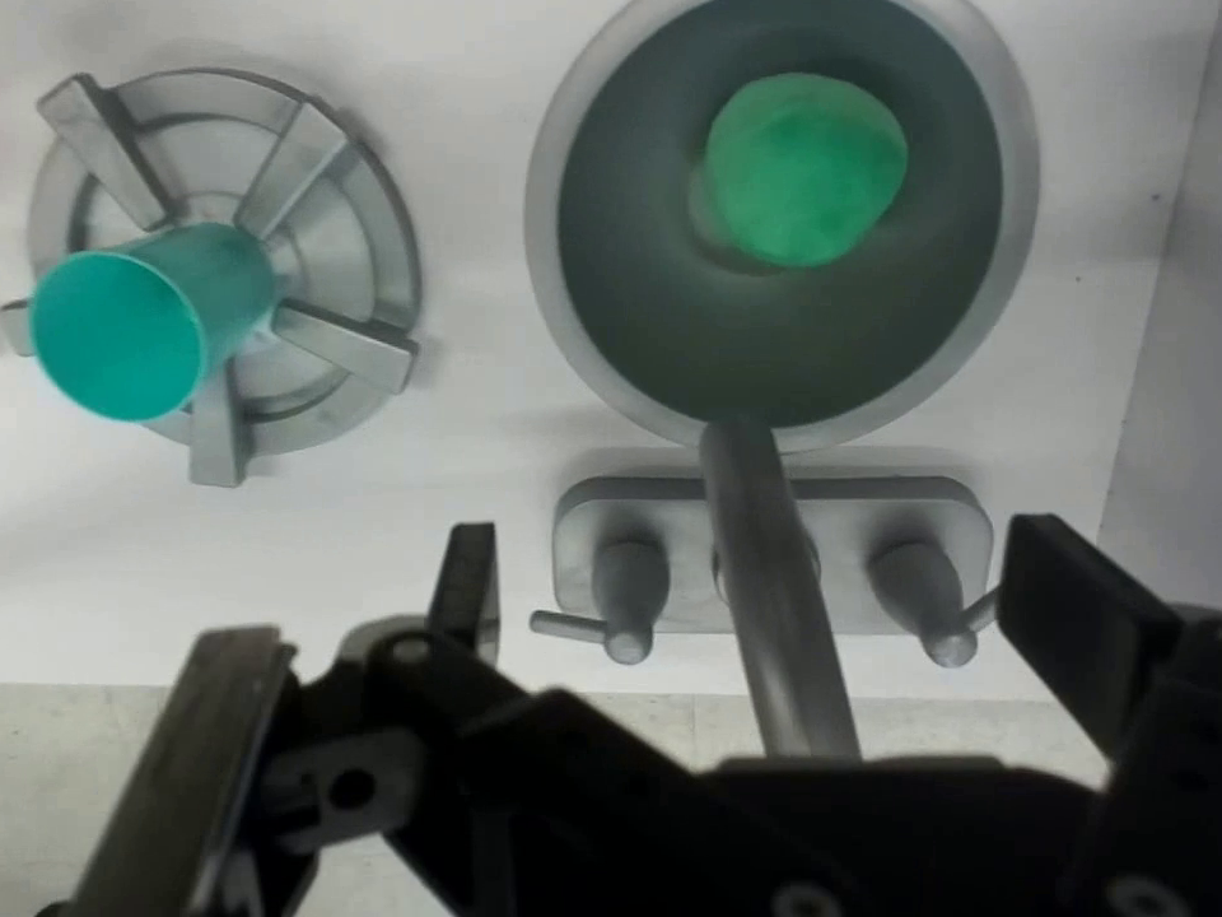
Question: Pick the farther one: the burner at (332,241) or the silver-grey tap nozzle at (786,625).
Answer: Measured from the camera, the farther of the burner at (332,241) and the silver-grey tap nozzle at (786,625) is the burner.

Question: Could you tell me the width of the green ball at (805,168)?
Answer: In reality, the green ball at (805,168) is 7.2 cm wide.

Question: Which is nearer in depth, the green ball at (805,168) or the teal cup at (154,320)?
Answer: For the green ball at (805,168) versus the teal cup at (154,320), closer to the camera is the teal cup.

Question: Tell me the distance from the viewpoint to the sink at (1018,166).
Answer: In camera coordinates, the sink at (1018,166) has a depth of 31.9 cm.

